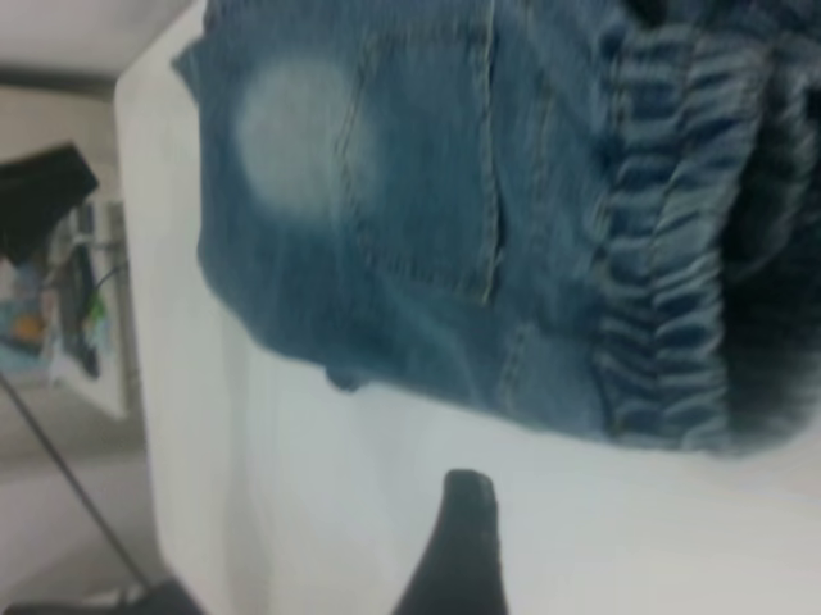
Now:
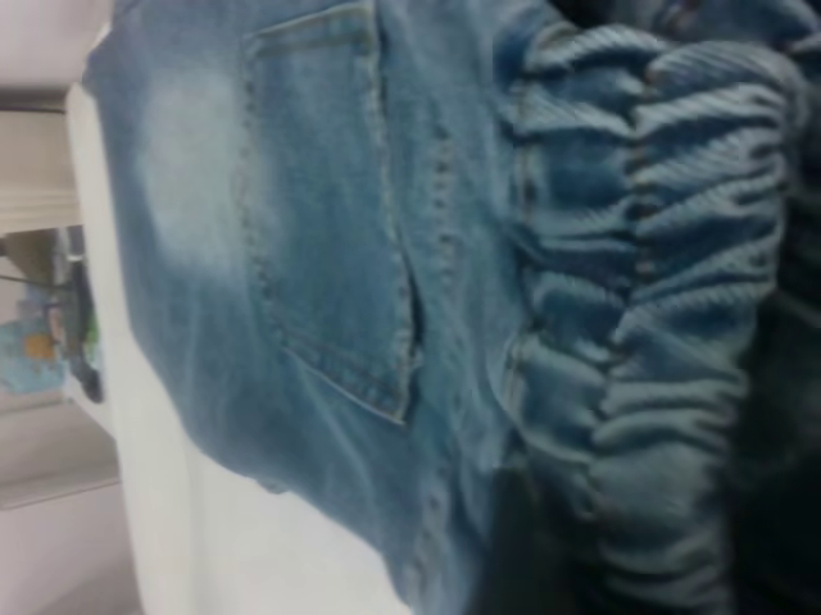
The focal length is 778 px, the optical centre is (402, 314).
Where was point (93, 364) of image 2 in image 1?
[92, 342]
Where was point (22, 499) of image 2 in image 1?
[2, 477]
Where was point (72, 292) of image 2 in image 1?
[74, 273]
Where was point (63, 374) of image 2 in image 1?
[52, 355]
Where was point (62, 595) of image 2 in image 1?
[36, 575]
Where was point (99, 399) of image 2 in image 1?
[96, 374]
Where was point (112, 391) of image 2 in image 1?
[143, 350]
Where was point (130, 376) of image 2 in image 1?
[168, 333]
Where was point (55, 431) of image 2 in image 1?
[38, 413]
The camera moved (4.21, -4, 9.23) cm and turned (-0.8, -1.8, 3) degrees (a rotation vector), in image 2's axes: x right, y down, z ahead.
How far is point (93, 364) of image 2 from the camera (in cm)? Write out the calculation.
In image 1: (92, 342)
Lens distortion: small
With the camera's turn undone = (92, 342) rotated by (0.8, 1.8, -3) degrees = (122, 346)
Parallax in x = 122 - 93 = 29 px
Pixels from centre = 122 - 402 = -280 px
Depth = (focal length * move right - pixels from centre * move ahead) / parallax = (778 * 4.21 - (-280) * 9.23) / 29 = (3275.38 - (-2584.4)) / 29 = 5859.78 / 29 = 202.1 cm
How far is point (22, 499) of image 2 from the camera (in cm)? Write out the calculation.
In image 1: (2, 477)
Lens distortion: small
With the camera's turn undone = (2, 477) rotated by (0.8, 1.8, -3) degrees = (42, 483)
Parallax in x = 42 - 22 = 20 px
Pixels from centre = 42 - 402 = -360 px
Depth = (focal length * move right - pixels from centre * move ahead) / parallax = (778 * 4.21 - (-360) * 9.23) / 20 = (3275.38 - (-3322.8)) / 20 = 6598.18 / 20 = 329.9 cm
